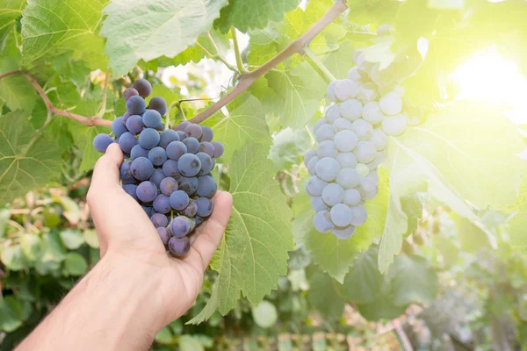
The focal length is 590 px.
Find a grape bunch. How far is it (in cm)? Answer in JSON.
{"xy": [353, 145], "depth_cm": 41.4}
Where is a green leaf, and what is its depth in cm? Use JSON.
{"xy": [250, 234], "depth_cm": 49.2}
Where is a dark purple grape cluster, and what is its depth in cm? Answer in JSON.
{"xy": [165, 167], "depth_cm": 42.4}
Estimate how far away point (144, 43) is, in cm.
35.9
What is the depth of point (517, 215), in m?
0.455
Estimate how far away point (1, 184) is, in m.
0.611
